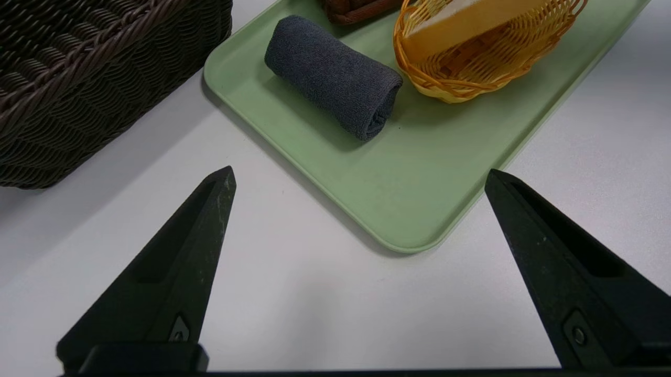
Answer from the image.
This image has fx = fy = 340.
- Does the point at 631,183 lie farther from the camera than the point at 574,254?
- Yes.
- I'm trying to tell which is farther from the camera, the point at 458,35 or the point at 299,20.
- The point at 299,20.
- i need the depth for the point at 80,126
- About 26.2 centimeters.
